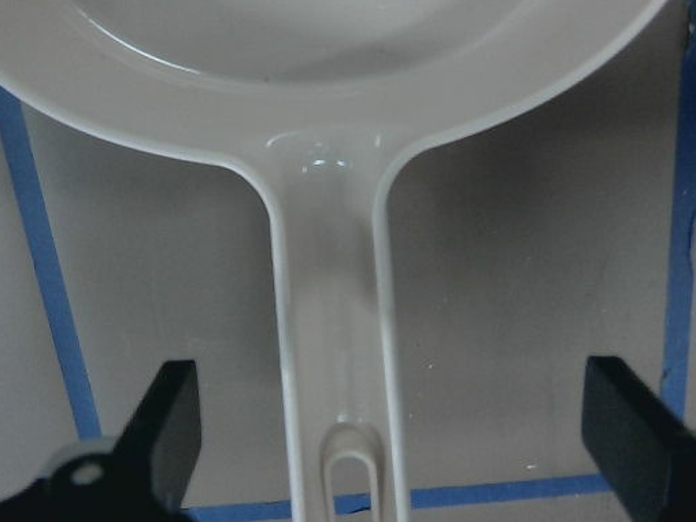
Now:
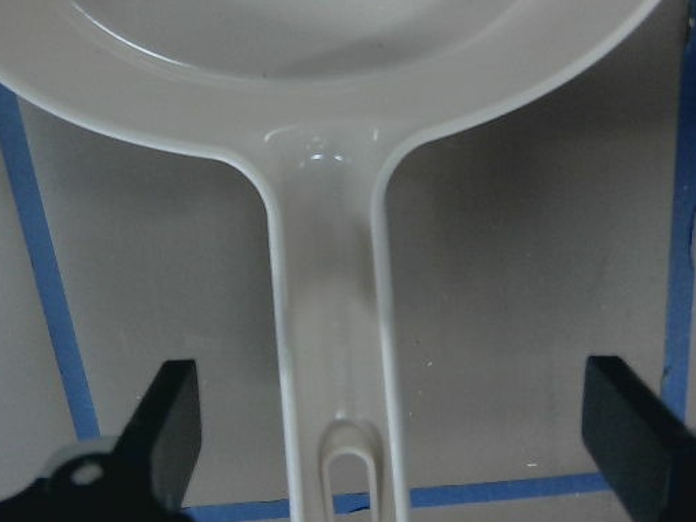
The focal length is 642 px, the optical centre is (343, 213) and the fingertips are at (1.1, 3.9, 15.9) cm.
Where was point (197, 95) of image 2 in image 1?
[201, 100]
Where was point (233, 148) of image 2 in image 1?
[236, 154]
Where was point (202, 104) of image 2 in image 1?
[206, 111]
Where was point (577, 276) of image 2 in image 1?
[576, 283]
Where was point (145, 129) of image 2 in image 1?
[148, 135]
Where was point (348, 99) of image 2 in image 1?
[352, 105]
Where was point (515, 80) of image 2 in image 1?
[519, 90]
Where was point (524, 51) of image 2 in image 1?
[527, 60]
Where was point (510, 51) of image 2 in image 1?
[513, 59]
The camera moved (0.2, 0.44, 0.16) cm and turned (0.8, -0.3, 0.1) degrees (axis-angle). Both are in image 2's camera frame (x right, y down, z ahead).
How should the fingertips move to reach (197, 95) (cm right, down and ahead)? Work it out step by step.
In image 1: (201, 100)
Lens distortion: small
With the camera's turn undone = (201, 100) rotated by (-0.8, 0.3, -0.1) degrees = (205, 110)
Disparity in y = 110 − 95 = 15 px
Pixels from centre = 110 − 213 = -103 px
Depth = (focal length × move down − pixels from centre × move ahead) ÷ disparity = (642 × 0.44 − (-103) × 0.16) ÷ 15 = (282.48 − (-16.48)) ÷ 15 = 298.96 ÷ 15 = 19.9 cm
Right of the camera = (x − centre x) × depth ÷ focal length = (197 − 343) × 19.9 ÷ 642 = -4.5 cm
Down from the camera = (y − centre y) × depth ÷ focal length = (95 − 213) × 19.9 ÷ 642 = -3.7 cm
Offset = (right, down, depth) − fingertips = (-4.5, -3.7, 19.9) − (1.1, 3.9, 15.9) = (-5.6, -7.6, 4.0) cm
Between the fingers? no
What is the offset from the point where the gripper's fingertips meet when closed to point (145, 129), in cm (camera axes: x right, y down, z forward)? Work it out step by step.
In image 1: (148, 135)
Lens distortion: small
With the camera's turn undone = (148, 135) rotated by (-0.8, 0.3, -0.1) degrees = (152, 145)
Disparity in y = 145 − 129 = 16 px
Pixels from centre = 145 − 213 = -68 px
Depth = (focal length × move down − pixels from centre × move ahead) ÷ disparity = (642 × 0.44 − (-68) × 0.16) ÷ 16 = (282.48 − (-10.88)) ÷ 16 = 293.36 ÷ 16 = 18.3 cm
Right of the camera = (x − centre x) × depth ÷ focal length = (145 − 343) × 18.3 ÷ 642 = -5.6 cm
Down from the camera = (y − centre y) × depth ÷ focal length = (129 − 213) × 18.3 ÷ 642 = -2.4 cm
Offset = (right, down, depth) − fingertips = (-5.6, -2.4, 18.3) − (1.1, 3.9, 15.9) = (-6.7, -6.3, 2.4) cm
Between the fingers? no
